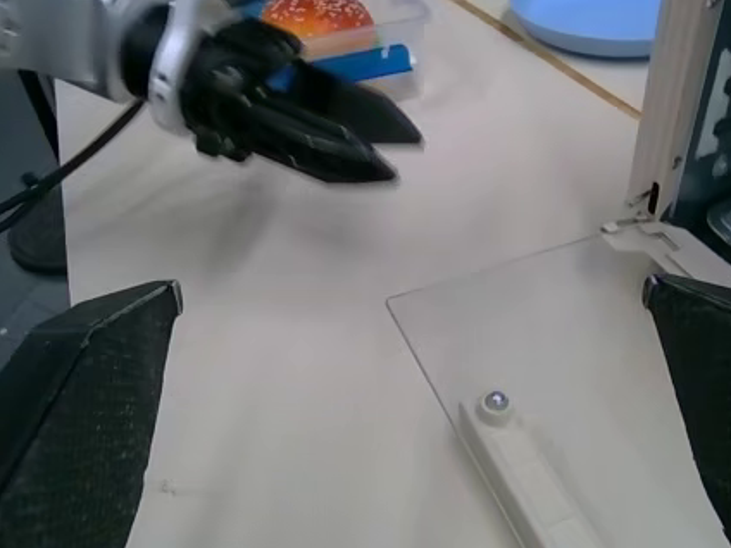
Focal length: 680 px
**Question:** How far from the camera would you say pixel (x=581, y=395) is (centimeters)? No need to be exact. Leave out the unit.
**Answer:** 29

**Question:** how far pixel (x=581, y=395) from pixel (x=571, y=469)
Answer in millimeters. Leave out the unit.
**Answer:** 38

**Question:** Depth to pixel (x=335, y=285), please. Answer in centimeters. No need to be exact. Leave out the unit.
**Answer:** 37

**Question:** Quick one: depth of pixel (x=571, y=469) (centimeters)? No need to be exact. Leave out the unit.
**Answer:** 27

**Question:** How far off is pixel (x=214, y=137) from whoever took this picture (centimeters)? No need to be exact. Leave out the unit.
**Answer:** 32

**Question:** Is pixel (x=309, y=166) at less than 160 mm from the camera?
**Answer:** no

